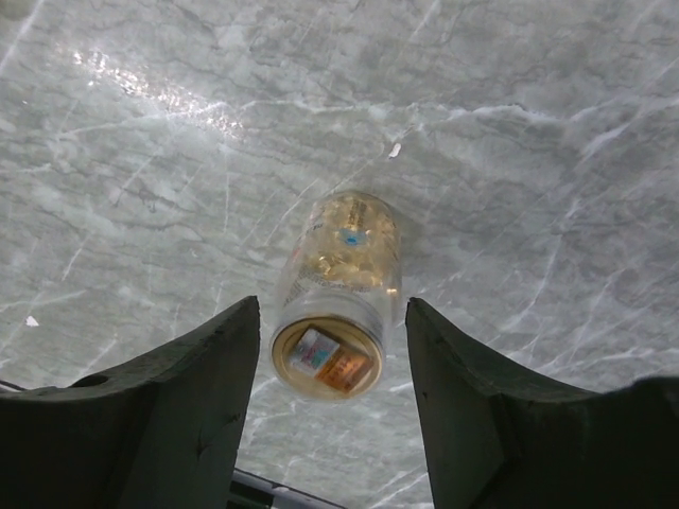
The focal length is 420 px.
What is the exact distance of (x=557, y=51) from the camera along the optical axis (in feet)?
0.559

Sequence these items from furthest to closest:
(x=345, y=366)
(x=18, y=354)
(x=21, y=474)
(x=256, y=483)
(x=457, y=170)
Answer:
1. (x=256, y=483)
2. (x=18, y=354)
3. (x=457, y=170)
4. (x=345, y=366)
5. (x=21, y=474)

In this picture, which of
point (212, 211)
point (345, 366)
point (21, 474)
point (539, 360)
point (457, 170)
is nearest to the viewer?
point (21, 474)

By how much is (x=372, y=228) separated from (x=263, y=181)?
0.221 feet

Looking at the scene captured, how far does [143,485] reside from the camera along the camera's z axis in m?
0.069

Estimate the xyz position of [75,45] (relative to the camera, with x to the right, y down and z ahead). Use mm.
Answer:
(-124, -95, 189)

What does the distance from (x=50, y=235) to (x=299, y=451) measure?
22.2 centimetres

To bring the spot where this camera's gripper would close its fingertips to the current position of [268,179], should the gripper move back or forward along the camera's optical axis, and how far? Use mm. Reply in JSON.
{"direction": "forward", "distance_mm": 61}

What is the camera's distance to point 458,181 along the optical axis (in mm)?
201

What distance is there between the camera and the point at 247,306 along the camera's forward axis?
0.131 m

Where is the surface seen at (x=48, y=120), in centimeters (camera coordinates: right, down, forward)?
(-15.0, -6.6, 20.7)

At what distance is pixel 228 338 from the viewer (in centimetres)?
10.9

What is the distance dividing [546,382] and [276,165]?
0.163 m

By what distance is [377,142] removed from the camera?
0.643ft

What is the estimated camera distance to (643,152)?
186mm

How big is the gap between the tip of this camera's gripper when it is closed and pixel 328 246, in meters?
0.024

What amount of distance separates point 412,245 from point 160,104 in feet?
0.465

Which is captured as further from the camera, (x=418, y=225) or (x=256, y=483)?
(x=256, y=483)

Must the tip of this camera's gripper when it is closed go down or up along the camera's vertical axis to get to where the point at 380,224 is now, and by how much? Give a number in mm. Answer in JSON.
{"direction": "up", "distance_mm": 31}

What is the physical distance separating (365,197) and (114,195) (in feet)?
0.447

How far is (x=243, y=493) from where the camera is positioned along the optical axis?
0.347 meters

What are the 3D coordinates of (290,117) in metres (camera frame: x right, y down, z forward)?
(-0.027, -0.063, 0.195)

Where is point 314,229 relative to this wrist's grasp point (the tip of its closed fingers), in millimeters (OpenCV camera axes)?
(-9, -28, 28)

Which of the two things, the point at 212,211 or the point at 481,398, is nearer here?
the point at 481,398

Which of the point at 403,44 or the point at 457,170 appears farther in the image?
the point at 457,170

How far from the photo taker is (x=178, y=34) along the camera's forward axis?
0.598ft

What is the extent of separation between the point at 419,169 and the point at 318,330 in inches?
4.05
